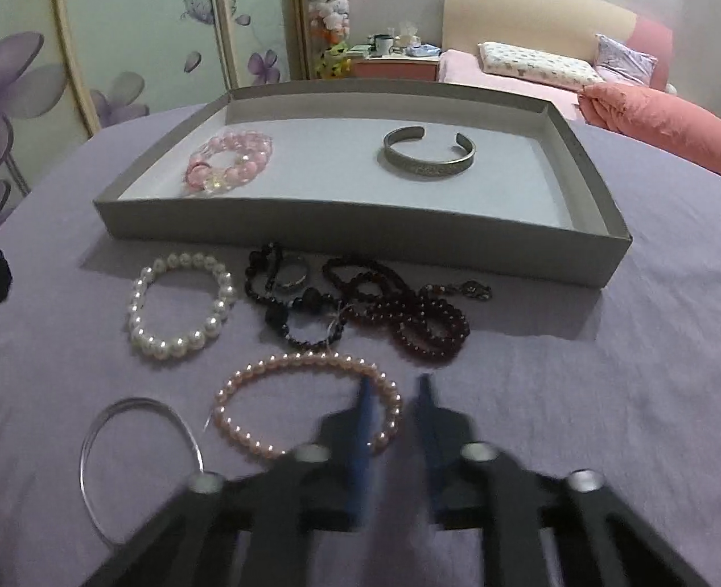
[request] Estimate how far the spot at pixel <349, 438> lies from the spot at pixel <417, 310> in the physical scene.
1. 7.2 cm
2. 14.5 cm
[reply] 1
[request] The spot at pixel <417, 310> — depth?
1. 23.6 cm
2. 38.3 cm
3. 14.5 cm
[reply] 3
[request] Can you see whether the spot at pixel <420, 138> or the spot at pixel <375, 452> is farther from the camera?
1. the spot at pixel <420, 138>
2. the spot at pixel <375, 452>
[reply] 1
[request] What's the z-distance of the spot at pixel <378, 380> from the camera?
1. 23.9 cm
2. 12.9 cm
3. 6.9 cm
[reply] 2
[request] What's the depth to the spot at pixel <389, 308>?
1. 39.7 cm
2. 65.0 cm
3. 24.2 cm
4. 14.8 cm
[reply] 4
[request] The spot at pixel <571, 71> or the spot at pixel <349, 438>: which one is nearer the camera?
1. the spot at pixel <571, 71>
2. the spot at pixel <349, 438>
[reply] 2
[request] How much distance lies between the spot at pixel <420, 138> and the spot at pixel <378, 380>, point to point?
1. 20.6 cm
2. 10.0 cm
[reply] 1
